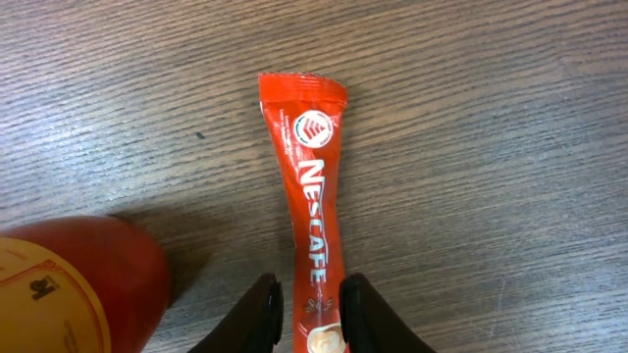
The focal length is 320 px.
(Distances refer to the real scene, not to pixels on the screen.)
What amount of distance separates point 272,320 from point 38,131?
13.1 centimetres

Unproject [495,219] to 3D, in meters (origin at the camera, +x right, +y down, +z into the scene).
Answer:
(0.078, 0.018, 0.137)

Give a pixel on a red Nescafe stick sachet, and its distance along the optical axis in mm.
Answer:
(312, 186), 115 mm

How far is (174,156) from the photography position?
13.6cm

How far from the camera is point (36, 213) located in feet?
0.452

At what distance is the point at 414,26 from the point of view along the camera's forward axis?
0.132 m

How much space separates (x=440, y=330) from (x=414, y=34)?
129 millimetres

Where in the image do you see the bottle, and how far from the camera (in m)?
(69, 284), 0.085 m

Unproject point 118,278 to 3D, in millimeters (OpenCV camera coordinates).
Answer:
(-63, 32, 100)

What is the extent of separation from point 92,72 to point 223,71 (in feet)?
0.184

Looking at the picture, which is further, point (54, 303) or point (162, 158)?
point (162, 158)

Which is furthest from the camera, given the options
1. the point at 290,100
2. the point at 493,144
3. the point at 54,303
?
the point at 493,144

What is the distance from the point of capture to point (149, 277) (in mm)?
116

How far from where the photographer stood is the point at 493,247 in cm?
13.7

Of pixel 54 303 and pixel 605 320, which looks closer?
pixel 54 303

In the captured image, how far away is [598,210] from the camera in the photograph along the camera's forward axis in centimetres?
13.6

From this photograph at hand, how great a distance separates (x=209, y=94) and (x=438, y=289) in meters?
0.130

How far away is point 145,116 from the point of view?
0.442ft

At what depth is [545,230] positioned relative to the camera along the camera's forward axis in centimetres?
13.7
